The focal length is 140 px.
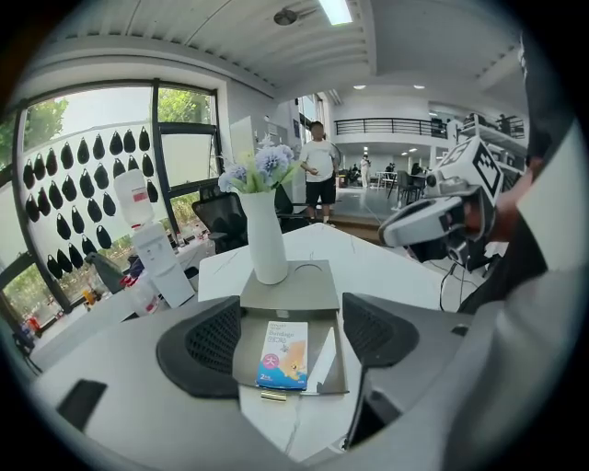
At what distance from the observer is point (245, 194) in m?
0.29

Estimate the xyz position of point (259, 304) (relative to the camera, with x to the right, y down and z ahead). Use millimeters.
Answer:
(-81, 172, 303)

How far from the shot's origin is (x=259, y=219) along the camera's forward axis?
316 millimetres

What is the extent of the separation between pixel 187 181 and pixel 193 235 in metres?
0.75

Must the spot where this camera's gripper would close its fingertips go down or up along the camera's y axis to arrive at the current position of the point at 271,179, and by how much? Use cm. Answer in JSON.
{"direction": "up", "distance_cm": 16.0}

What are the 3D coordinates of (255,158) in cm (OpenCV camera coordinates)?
(-7.5, -14.6, 24.9)

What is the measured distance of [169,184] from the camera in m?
1.35

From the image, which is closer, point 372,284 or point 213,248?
point 372,284

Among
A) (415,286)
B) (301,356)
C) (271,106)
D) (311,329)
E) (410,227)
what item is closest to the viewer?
(410,227)

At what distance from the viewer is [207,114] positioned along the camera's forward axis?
60.78 inches

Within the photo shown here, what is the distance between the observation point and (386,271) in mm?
420

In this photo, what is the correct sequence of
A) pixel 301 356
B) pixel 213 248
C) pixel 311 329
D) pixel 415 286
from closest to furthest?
1. pixel 301 356
2. pixel 311 329
3. pixel 415 286
4. pixel 213 248

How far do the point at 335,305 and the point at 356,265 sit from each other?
9.50 inches

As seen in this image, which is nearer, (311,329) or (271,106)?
(311,329)

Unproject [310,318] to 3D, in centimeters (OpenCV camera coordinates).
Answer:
(4.0, 20.0, 28.9)

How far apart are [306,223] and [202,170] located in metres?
1.73

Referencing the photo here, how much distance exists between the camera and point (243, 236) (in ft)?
4.85

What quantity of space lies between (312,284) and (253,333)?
0.19 metres

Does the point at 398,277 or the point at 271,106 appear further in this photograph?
the point at 271,106

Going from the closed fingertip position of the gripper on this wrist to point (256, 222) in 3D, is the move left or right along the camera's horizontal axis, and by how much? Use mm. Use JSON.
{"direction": "left", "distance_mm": 95}

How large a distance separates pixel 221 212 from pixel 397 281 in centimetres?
149.2

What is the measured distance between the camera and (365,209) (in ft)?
9.23

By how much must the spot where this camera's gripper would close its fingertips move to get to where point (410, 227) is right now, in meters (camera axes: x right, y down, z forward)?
(0.116, -0.059, 0.011)

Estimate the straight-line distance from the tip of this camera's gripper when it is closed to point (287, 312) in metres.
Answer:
0.22

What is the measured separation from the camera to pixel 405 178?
8.759ft

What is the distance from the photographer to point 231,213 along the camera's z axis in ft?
4.57

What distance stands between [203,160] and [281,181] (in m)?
2.15
